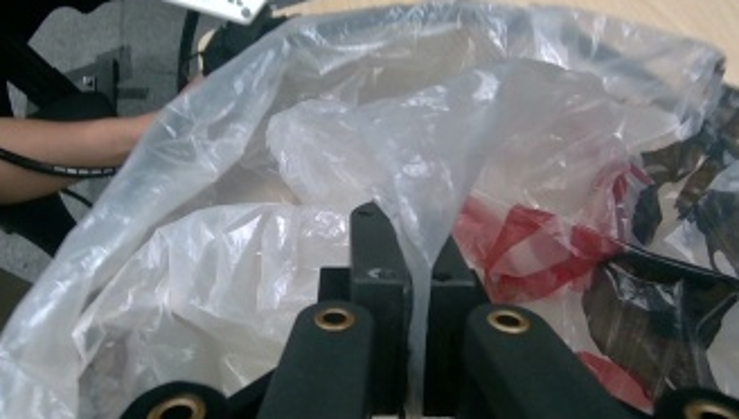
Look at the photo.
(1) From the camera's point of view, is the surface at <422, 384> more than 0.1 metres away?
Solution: No.
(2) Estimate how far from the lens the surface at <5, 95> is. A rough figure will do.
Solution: ~129 centimetres.
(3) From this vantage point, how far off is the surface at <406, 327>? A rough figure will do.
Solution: ~8 centimetres.
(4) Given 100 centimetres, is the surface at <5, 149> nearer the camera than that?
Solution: Yes.
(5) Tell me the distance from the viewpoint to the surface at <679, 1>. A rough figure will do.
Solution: ~51 centimetres.
